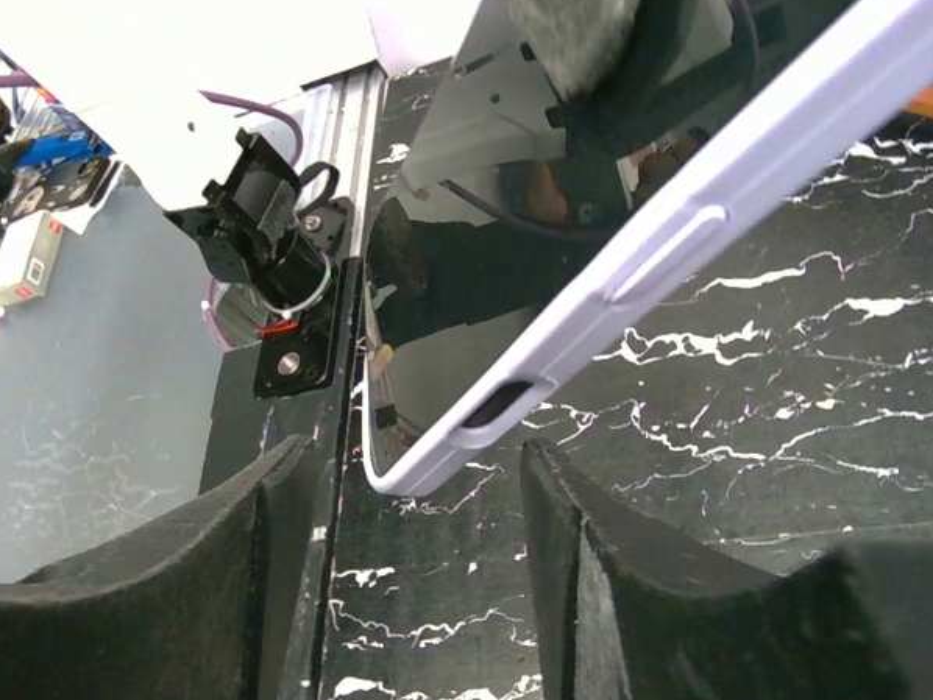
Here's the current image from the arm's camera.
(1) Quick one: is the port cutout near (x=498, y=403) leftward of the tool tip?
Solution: no
